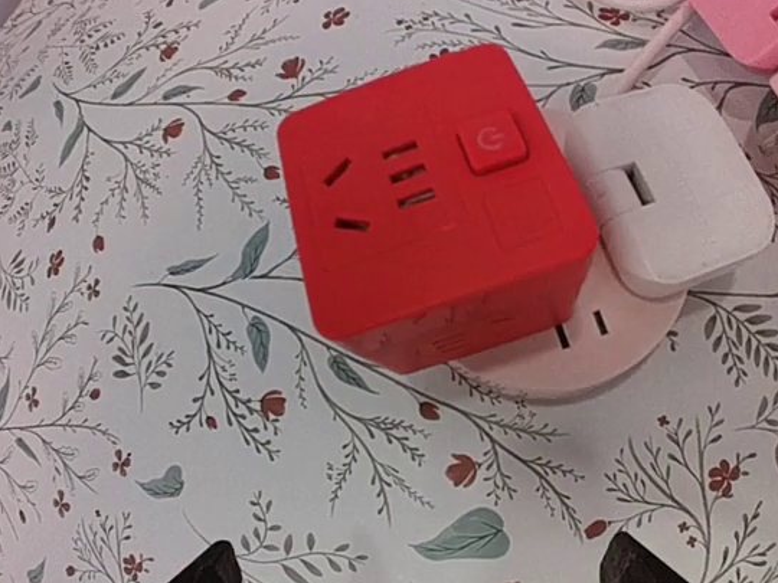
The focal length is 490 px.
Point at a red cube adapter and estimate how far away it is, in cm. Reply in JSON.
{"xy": [445, 228], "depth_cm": 9.5}
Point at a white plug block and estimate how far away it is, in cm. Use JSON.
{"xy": [679, 202], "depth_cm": 12.9}
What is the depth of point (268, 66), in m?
0.23
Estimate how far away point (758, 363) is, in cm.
15.3
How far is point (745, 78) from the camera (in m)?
0.18
